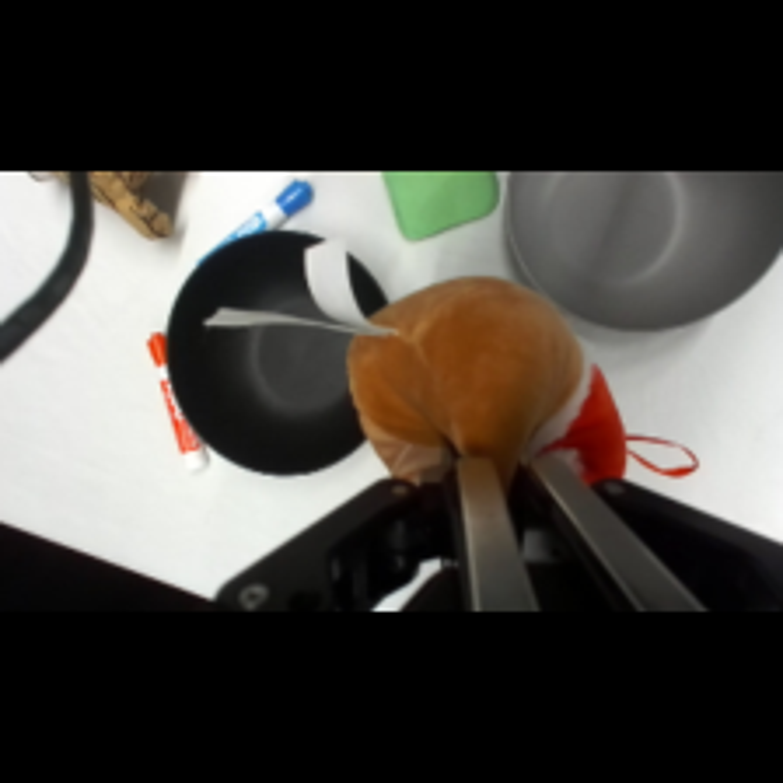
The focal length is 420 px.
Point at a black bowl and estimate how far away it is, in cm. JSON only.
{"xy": [274, 400], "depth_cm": 36.8}
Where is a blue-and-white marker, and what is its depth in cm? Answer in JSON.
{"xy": [298, 194], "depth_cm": 33.5}
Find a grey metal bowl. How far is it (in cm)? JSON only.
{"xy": [613, 249], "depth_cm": 32.0}
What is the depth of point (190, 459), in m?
0.380
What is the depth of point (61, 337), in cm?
38.9
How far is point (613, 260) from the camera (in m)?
0.321
